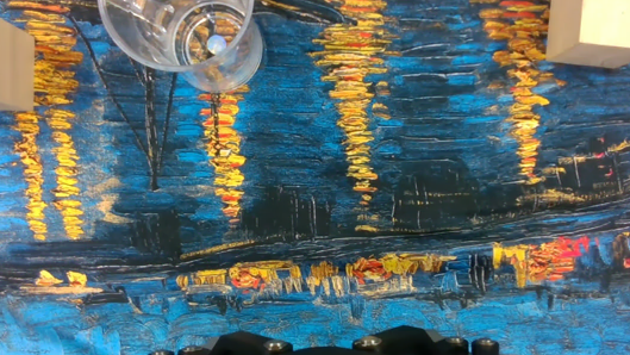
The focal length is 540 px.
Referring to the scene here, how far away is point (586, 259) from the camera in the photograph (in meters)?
0.442

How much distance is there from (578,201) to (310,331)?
24.7cm

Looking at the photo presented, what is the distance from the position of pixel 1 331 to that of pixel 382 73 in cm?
37.9

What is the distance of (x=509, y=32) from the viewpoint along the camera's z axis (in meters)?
0.444

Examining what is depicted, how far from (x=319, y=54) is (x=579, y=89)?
21.6 centimetres

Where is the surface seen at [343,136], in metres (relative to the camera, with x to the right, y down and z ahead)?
(0.024, -0.034, 0.444)

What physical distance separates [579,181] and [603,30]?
12.2cm

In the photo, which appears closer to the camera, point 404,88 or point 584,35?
point 584,35

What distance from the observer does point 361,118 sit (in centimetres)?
44.5

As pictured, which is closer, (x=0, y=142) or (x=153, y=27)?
(x=153, y=27)

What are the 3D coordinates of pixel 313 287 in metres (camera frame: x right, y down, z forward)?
(-0.001, 0.091, 0.443)

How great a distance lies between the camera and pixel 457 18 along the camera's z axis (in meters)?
0.445

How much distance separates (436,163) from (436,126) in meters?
0.030

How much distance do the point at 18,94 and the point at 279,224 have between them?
0.739 ft

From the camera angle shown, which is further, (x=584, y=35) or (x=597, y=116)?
(x=597, y=116)

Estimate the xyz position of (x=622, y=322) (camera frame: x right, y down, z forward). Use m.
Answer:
(0.256, 0.121, 0.441)

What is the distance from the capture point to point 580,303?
442mm

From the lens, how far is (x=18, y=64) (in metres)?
0.422

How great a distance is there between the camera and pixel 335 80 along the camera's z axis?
44.5 centimetres

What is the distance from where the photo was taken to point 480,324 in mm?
442

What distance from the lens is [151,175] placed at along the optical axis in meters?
0.446
